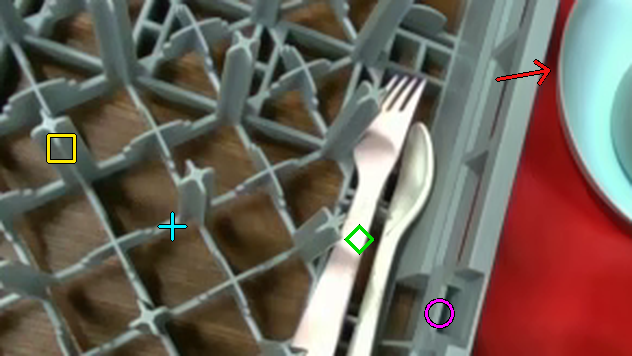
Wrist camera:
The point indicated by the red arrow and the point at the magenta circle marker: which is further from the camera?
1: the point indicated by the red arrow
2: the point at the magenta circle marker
1
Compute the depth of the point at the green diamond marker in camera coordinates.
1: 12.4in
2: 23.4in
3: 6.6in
1
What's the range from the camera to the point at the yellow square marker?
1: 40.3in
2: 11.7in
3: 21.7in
2
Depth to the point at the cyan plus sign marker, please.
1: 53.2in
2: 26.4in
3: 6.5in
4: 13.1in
4
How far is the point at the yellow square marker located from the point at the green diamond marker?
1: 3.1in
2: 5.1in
2
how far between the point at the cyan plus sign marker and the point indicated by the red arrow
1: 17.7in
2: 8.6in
2
